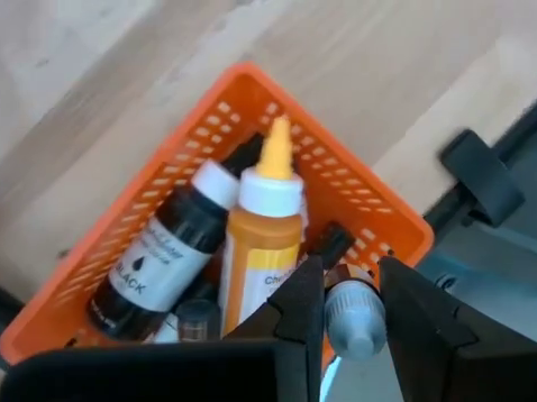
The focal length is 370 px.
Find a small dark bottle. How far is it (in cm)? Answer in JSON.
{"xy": [156, 268], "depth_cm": 16.6}
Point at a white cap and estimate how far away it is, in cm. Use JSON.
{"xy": [215, 181], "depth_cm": 16.2}
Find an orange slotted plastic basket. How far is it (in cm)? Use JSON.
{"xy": [352, 200], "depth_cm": 18.5}
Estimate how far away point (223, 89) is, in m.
0.14
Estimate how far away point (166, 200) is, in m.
0.17
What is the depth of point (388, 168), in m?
0.21
